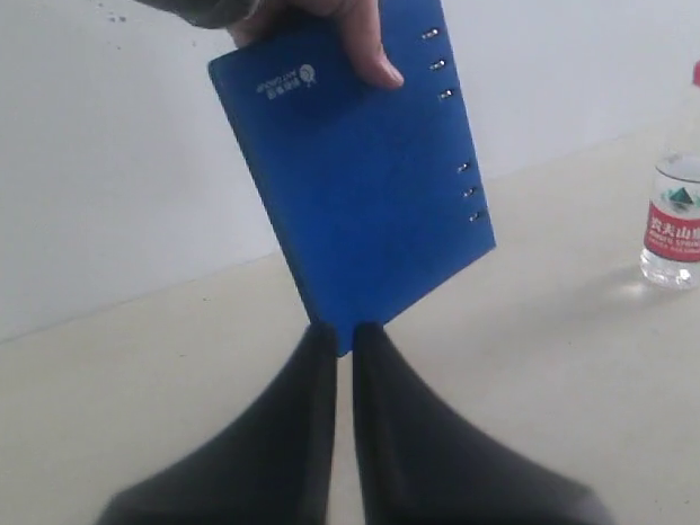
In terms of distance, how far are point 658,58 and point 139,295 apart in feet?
2.775

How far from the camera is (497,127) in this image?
0.799m

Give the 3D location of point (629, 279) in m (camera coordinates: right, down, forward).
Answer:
(0.313, 0.019, 0.632)

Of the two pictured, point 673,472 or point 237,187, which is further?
point 237,187

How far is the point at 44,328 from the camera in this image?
2.124ft

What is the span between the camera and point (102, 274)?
637 millimetres

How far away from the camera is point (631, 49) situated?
2.736 ft

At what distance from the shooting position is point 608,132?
0.906 meters

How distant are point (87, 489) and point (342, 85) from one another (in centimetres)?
39.7

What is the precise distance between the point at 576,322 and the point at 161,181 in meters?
0.469

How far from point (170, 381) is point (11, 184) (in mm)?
250

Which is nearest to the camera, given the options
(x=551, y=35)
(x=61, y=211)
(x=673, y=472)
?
(x=673, y=472)

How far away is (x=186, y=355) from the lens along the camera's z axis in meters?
0.596

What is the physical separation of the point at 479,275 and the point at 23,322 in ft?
1.723

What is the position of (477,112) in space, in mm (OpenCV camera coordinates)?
(178, -210, 769)

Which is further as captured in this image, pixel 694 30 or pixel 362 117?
pixel 694 30

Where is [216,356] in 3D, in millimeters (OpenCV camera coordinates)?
(-140, 99, 590)

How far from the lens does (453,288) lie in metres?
0.653

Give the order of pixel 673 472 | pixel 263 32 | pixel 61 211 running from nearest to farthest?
pixel 263 32
pixel 673 472
pixel 61 211

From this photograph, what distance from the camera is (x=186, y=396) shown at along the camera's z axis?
548 mm

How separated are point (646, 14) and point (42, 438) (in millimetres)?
937

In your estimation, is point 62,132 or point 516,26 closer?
point 62,132

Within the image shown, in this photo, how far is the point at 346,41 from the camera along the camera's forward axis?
26.5cm
